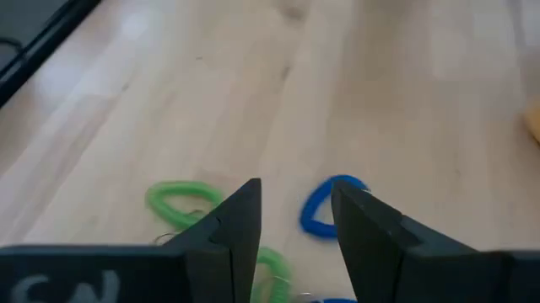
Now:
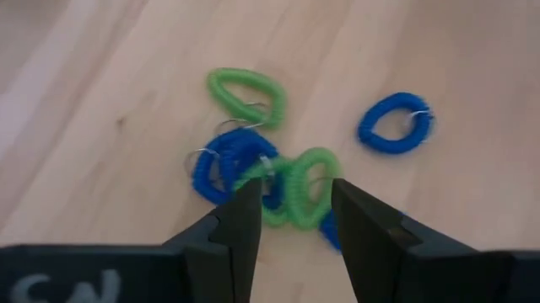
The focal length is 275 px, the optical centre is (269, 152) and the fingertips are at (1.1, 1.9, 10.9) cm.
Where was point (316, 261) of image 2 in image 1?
out of view
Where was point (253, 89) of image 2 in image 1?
[192, 198]
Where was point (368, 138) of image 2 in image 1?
[311, 227]
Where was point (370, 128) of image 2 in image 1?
[312, 216]
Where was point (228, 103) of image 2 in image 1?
[168, 216]
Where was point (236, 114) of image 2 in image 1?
[176, 226]
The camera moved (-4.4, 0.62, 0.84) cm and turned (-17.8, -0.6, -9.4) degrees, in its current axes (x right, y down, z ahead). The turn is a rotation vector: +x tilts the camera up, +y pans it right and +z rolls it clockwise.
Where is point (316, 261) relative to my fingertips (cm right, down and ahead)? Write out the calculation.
In image 1: out of view, so can't triangulate
Depth ≈ 18.7 cm
Right of the camera = (x − centre x) × depth ÷ focal length = (316 − 269) × 18.7 ÷ 275 = 3.2 cm
Down from the camera = (y − centre y) × depth ÷ focal length = (261 − 152) × 18.7 ÷ 275 = 7.4 cm
Offset = (right, down, depth) − fingertips = (3.2, 7.4, 18.7) − (1.1, 1.9, 10.9) = (2.1, 5.5, 7.8) cm
Would the fingertips close on that exact spot? no
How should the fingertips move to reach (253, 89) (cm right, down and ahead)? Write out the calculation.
In image 1: (192, 198)
Lens distortion: small
With the camera's turn undone = (192, 198) rotated by (17.8, 0.6, 9.4) degrees = (195, 99)
Disparity in x = 195 − 253 = -58 px
Pixels from centre = 195 − 269 = -74 px
Depth = (focal length × move right − pixels from centre × move ahead) ÷ disparity = (275 × (-4.4) − (-74) × 0.84) ÷ (-58) = (-1210 − (-62.16)) ÷ (-58) = -1147.84 ÷ (-58) = 19.8 cm
Right of the camera = (x − centre x) × depth ÷ focal length = (253 − 269) × 19.8 ÷ 275 = -1.2 cm
Down from the camera = (y − centre y) × depth ÷ focal length = (89 − 152) × 19.8 ÷ 275 = -4.5 cm
Offset = (right, down, depth) − fingertips = (-1.2, -4.5, 19.8) − (1.1, 1.9, 10.9) = (-2.3, -6.4, 8.9) cm
Would the fingertips close on that exact spot? no
